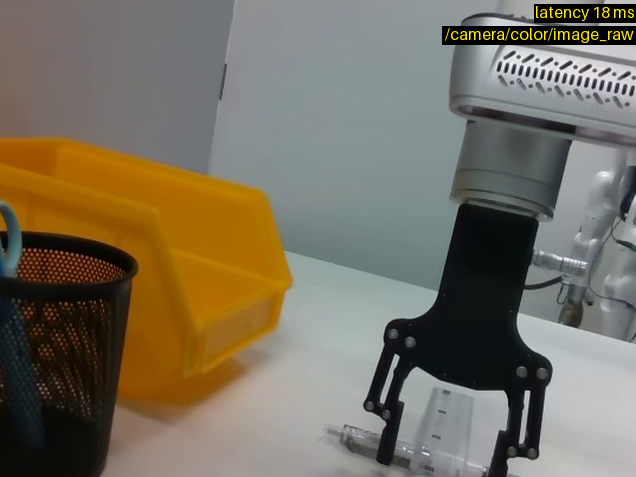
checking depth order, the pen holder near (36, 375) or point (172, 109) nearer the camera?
The pen holder near (36, 375).
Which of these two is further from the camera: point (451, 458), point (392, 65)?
Point (392, 65).
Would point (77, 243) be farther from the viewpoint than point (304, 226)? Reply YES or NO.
NO.
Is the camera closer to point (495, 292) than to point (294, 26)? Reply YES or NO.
YES.
